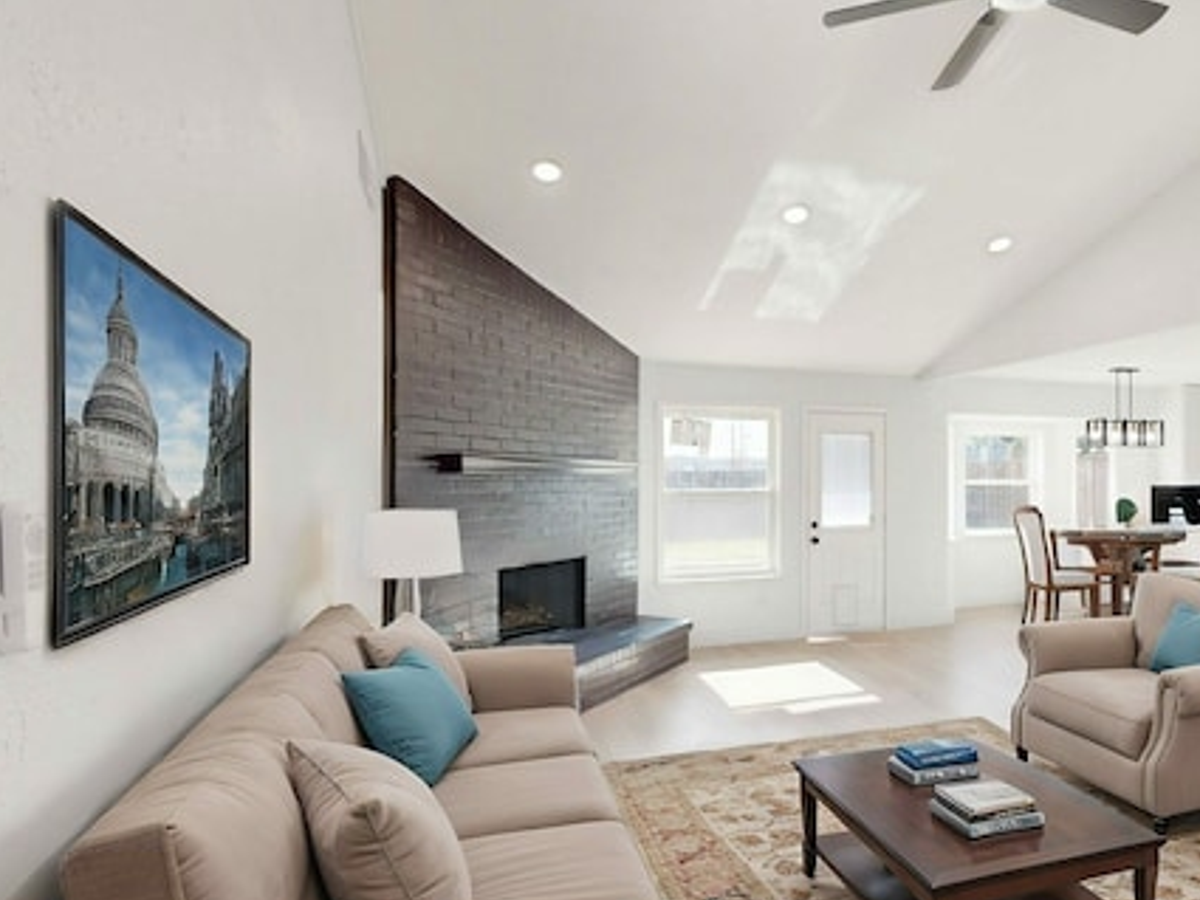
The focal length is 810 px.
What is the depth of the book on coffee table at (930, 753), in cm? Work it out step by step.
Edge pixels: (895, 757), (975, 748)
Real size: about 25.3 cm
Size in the image = sqrt((975 - 895)^2 + (757 - 748)^2) = 81 px
Depth = focal length * real size / size in the image = 810 * 25.3 / 81 = 253.0 cm
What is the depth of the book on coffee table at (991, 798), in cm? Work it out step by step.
Edge pixels: (934, 788), (1035, 810)
Real size: about 28.1 cm
Size in the image = sqrt((1035 - 934)^2 + (810 - 788)^2) = 103 px
Depth = focal length * real size / size in the image = 810 * 28.1 / 103 = 221.0 cm
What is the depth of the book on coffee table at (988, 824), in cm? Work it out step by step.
Edge pixels: (931, 814), (1045, 822)
Real size: about 30.0 cm
Size in the image = sqrt((1045 - 931)^2 + (822 - 814)^2) = 114 px
Depth = focal length * real size / size in the image = 810 * 30.0 / 114 = 213.2 cm
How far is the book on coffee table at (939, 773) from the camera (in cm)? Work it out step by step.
Edge pixels: (887, 768), (980, 775)
Real size: about 28.3 cm
Size in the image = sqrt((980 - 887)^2 + (775 - 768)^2) = 93 px
Depth = focal length * real size / size in the image = 810 * 28.3 / 93 = 246.5 cm
